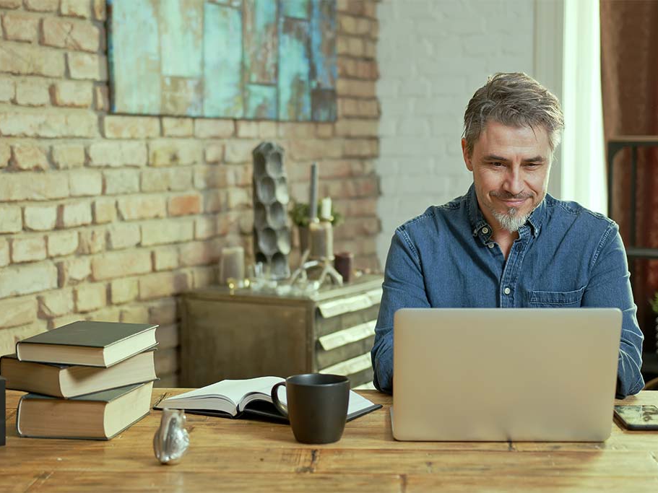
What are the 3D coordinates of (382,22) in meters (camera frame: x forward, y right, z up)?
(4.14, 0.24, 1.02)

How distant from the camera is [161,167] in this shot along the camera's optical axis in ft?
9.94

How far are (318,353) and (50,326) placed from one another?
831 millimetres

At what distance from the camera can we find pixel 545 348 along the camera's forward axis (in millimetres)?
1326

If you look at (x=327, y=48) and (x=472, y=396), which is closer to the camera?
(x=472, y=396)

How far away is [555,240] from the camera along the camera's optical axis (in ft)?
6.41

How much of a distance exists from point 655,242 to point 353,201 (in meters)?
1.29

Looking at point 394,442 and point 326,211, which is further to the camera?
point 326,211

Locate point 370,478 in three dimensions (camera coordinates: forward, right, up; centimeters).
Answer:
(126, 6, -32)

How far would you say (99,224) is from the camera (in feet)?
9.22

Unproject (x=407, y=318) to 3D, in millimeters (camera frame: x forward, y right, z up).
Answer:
(1330, 116, -106)

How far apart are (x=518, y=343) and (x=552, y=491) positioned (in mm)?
218

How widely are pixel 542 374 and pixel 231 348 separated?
1799 millimetres

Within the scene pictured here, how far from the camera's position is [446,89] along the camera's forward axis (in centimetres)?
403

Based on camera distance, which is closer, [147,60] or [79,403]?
[79,403]

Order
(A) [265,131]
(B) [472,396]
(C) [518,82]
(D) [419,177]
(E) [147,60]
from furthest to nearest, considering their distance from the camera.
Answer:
(D) [419,177] → (A) [265,131] → (E) [147,60] → (C) [518,82] → (B) [472,396]

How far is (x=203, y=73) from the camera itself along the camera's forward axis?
3.14 metres

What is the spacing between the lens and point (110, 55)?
9.12 ft

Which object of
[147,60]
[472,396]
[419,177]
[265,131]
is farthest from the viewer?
[419,177]

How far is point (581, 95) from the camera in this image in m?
3.78

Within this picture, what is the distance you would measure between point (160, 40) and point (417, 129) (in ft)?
4.94

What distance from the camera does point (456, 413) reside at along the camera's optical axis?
54.3 inches

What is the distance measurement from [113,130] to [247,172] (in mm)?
690
